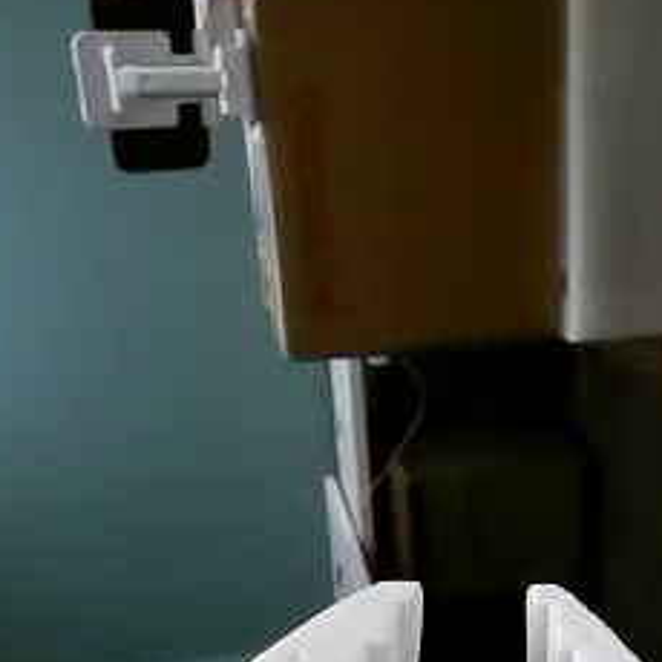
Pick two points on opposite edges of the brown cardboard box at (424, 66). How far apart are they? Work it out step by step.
Physical size ≈ 22.2 cm
Endpoints: (254, 66), (559, 66)
Size in pixels = 559 - 254 = 305 px
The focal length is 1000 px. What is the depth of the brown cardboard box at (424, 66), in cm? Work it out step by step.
Depth = focal length · physical size / size in pixels = 1000 · 22.2 / 305 = 72.8 cm
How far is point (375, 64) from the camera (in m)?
0.72
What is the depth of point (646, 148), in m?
0.76
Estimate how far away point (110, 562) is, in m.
2.74
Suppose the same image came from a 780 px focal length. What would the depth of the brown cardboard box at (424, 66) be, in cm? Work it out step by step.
Depth = focal length · physical size / size in pixels = 780 · 22.2 / 305 = 56.8 cm
